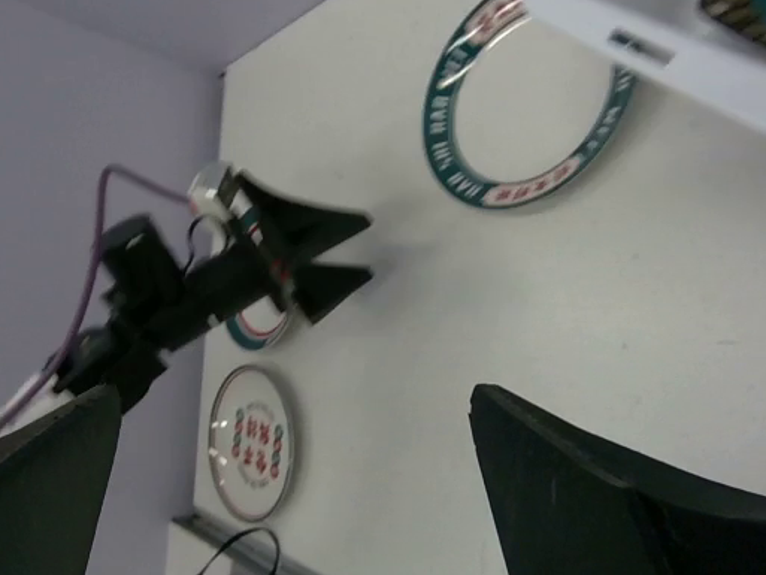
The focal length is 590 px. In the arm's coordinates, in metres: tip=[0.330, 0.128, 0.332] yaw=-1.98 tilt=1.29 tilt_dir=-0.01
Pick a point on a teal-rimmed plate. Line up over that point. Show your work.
Teal-rimmed plate: at (524, 115)
Going straight down, the gripper lands at: (758, 422)
Error right in the picture ≈ -0.118 m
Error up in the picture ≈ 0.259 m
Picture right, in the arm's axes = (cos(yaw), sin(yaw)) = (cos(-1.98), sin(-1.98)) = (-0.398, -0.917)
Picture up, in the arm's axes = (-sin(yaw), cos(yaw)) = (0.917, -0.398)
Move = error right × picture right + error up × picture up = -0.118 × (-0.398, -0.917) + 0.259 × (0.917, -0.398) = (0.284, 0.005) m
New position = tip + move = (0.330, 0.128) + (0.284, 0.005) = (0.614, 0.133) m
Distance to move = √(0.284² + 0.005²) = 0.284 m
Already lined up (within 0.02 m)? 0.284 ≥ 0.02, so no
